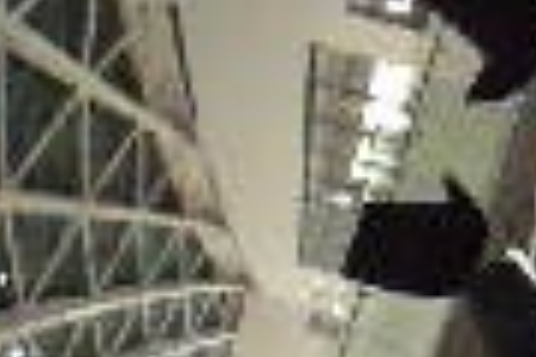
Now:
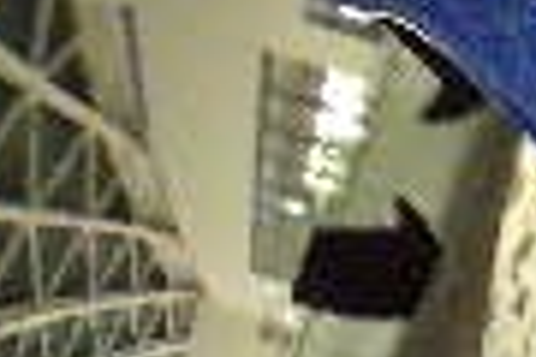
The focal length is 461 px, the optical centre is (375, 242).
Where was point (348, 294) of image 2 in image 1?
[395, 269]
